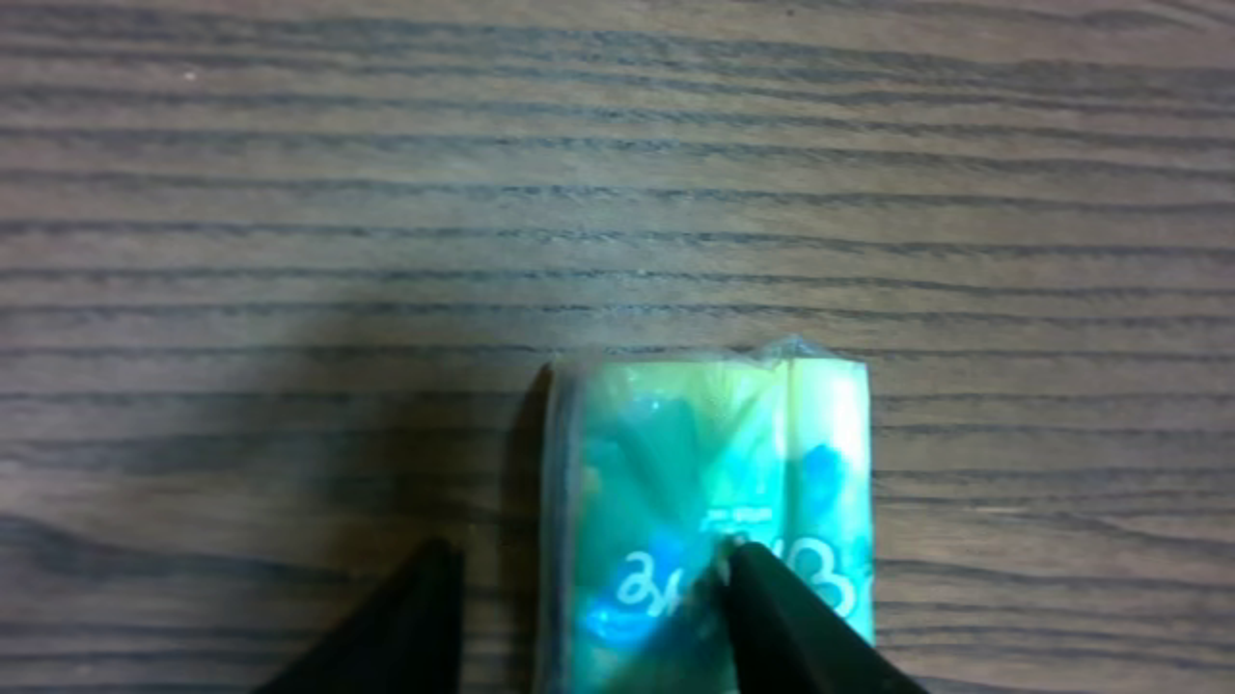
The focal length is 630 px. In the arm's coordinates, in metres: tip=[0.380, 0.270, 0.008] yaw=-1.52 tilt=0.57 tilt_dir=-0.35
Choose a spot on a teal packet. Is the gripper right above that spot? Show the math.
Teal packet: pixel (709, 444)
Where the gripper would land: (610, 573)
Gap right in the picture ≈ 0.011 m
Gap up in the picture ≈ 0.020 m
Picture right, in the arm's axes = (cos(yaw), sin(yaw)) = (cos(-1.52), sin(-1.52)) = (0.051, -0.999)
Picture up, in the arm's axes = (-sin(yaw), cos(yaw)) = (0.999, 0.051)
Move = gap right · picture right + gap up · picture up = 0.011 · (0.051, -0.999) + 0.020 · (0.999, 0.051) = (0.021, -0.010) m
Target = tip + move = (0.380, 0.270) + (0.021, -0.010) = (0.401, 0.260) m
Length of the move = √(0.021² + (-0.010)²) = 0.023 m
Lined up (within 0.02 m)? 0.023 ≥ 0.02, so no
